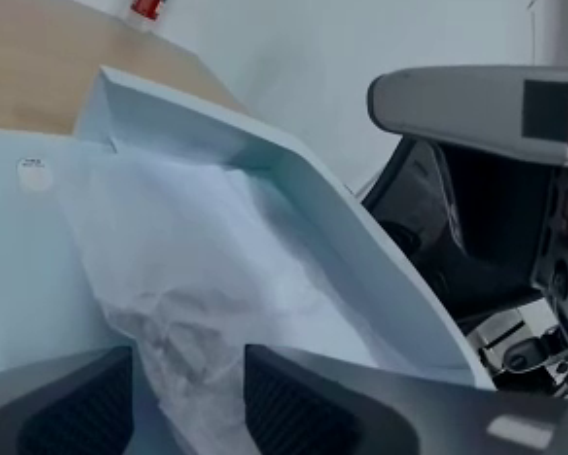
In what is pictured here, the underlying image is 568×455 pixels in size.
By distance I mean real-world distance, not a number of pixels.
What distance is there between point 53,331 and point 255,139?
0.197 m

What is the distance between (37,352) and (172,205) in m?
0.118

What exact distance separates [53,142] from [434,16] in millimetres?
1428

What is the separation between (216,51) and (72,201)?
0.742m

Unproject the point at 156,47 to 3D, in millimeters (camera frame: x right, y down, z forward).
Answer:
(-237, -366, 486)

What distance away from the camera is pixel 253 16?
681mm

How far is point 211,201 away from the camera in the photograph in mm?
210

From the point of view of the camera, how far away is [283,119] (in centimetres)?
104.7

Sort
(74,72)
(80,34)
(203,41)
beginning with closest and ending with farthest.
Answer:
(74,72) < (80,34) < (203,41)

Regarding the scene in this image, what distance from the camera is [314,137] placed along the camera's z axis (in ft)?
4.023

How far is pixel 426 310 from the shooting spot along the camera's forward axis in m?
0.229

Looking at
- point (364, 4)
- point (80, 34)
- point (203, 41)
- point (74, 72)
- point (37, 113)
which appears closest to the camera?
point (37, 113)

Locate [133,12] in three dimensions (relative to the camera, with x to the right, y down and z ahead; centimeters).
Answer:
(-29.3, -46.5, 47.3)

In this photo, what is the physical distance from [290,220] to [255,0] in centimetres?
69.8

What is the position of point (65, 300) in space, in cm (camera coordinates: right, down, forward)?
(-8.9, 3.3, 9.9)

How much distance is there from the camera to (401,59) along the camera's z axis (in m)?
1.131

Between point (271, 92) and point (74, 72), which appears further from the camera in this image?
point (271, 92)

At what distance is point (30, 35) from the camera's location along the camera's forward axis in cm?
21.0

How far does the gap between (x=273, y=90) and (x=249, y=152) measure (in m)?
0.771

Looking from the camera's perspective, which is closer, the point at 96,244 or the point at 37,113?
the point at 96,244

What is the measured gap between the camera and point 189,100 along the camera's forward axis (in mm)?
185

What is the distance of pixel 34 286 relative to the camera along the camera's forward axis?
91 millimetres

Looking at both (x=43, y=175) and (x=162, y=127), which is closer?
(x=43, y=175)
